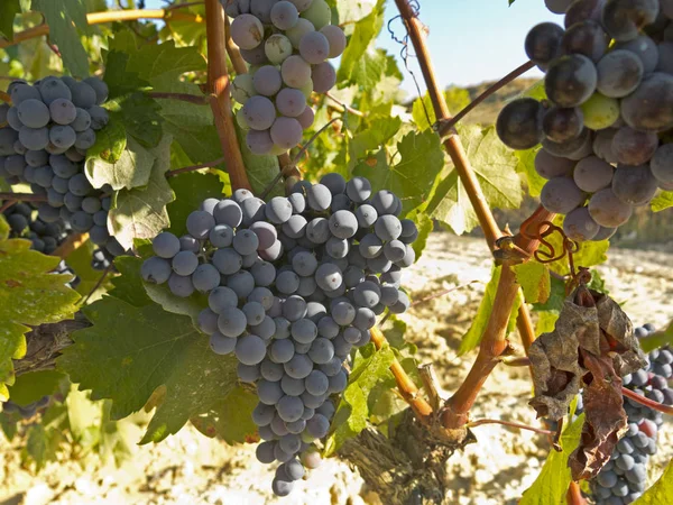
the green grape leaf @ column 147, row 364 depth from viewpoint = 0.449 m
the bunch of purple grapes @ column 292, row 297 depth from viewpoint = 0.418 m
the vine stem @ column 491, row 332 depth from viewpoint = 0.480 m
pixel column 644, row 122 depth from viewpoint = 0.296 m
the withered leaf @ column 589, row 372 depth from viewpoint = 0.398 m
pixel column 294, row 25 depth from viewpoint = 0.392 m
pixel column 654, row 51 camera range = 0.300 m
